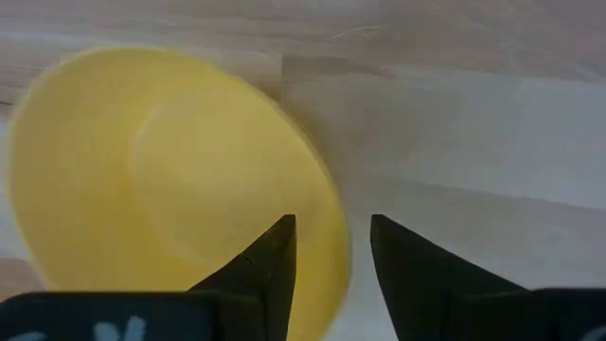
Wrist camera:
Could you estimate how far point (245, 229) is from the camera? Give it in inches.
5.7 in from the camera.

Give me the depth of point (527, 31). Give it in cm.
10.2 cm from the camera.

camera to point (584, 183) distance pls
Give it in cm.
I'd say 11.4 cm.

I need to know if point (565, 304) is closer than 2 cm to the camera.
no

